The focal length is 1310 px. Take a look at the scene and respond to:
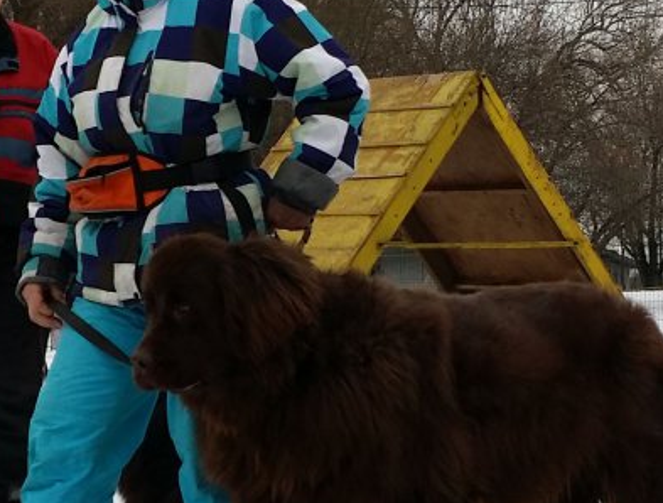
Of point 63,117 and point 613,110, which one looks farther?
point 613,110

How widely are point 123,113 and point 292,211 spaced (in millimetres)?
494

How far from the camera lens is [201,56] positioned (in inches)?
128

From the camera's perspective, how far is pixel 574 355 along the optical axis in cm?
327

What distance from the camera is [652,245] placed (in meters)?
36.3

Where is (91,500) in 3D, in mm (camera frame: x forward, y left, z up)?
(3269, 600, -623)

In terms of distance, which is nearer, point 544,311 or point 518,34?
point 544,311

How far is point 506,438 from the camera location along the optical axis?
3.12 metres

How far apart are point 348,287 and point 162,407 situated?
1.46 m

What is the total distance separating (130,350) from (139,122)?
0.57 metres

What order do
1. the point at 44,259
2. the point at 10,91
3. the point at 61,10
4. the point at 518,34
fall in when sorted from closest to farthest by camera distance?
the point at 44,259, the point at 10,91, the point at 61,10, the point at 518,34

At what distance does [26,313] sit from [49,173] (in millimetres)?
1442

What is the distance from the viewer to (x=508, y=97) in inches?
1059

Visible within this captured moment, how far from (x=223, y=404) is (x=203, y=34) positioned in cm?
96

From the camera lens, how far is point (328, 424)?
9.57 feet

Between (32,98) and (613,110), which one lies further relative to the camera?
(613,110)

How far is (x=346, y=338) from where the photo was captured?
2.99m

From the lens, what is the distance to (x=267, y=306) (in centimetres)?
285

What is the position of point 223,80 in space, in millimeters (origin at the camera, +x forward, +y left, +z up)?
(3275, 269, 426)

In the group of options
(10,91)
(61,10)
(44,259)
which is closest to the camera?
(44,259)

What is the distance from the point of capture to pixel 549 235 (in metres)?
6.96

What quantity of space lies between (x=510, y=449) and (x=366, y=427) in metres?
0.40

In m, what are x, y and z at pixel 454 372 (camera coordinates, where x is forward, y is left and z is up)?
(3.11, -0.29, -0.29)
